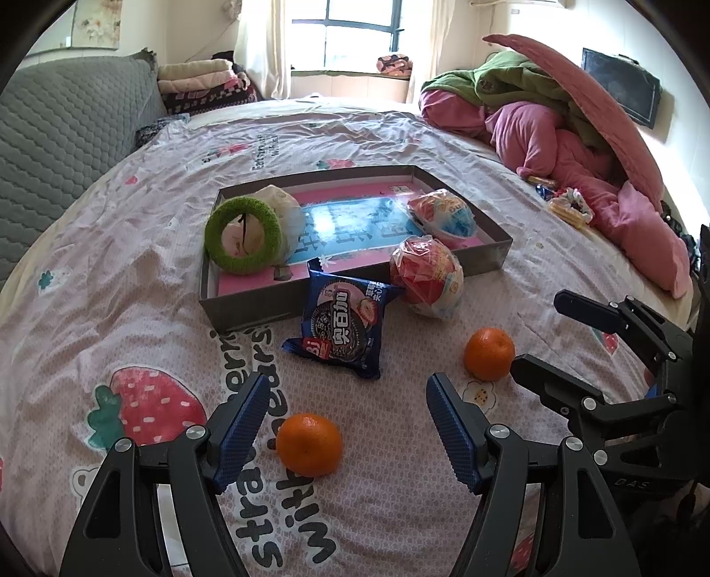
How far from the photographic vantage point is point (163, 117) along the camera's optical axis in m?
0.998

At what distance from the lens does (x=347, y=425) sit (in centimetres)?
16.0

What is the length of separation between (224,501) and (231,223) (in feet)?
0.788

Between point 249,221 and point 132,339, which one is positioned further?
point 249,221

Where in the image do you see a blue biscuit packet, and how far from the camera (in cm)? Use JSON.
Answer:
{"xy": [344, 321], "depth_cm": 17.4}

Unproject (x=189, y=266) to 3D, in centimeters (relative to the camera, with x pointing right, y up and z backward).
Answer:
(-17.2, 4.1, -25.3)

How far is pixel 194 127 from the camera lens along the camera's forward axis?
2.414ft

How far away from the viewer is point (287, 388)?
17.2cm

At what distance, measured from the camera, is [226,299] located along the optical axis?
0.186 meters

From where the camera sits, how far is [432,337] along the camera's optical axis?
0.664 ft

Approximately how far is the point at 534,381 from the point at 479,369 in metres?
0.063

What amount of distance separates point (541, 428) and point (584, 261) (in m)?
0.306

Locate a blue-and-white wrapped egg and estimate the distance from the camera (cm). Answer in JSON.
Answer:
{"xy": [444, 215], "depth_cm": 25.3}

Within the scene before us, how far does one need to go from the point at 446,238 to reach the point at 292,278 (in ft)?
0.513

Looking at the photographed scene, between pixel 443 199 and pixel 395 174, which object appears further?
pixel 395 174

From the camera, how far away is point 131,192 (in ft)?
1.230

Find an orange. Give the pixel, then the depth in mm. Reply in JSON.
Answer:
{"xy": [309, 444], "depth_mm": 130}

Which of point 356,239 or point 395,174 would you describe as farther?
point 395,174

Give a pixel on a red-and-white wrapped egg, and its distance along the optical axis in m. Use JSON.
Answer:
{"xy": [426, 277], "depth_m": 0.172}

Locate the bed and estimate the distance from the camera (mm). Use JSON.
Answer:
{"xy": [400, 511], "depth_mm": 121}

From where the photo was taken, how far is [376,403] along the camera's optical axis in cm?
17.0

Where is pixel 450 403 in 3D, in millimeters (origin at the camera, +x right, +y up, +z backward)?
(37, -37, -92)

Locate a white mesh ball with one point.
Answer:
(284,206)
